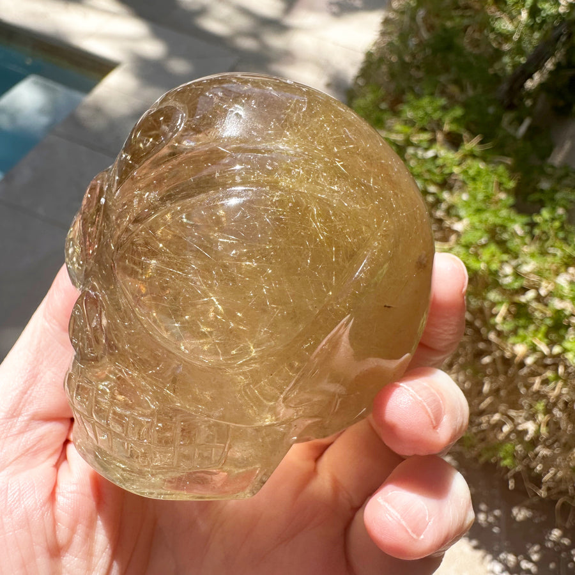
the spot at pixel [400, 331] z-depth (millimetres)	174
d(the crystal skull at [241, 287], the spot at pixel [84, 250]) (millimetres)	38
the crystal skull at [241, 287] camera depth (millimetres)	165
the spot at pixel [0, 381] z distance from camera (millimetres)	209
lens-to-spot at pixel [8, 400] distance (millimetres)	206
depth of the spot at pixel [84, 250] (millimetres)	187
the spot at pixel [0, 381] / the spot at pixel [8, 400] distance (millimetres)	5
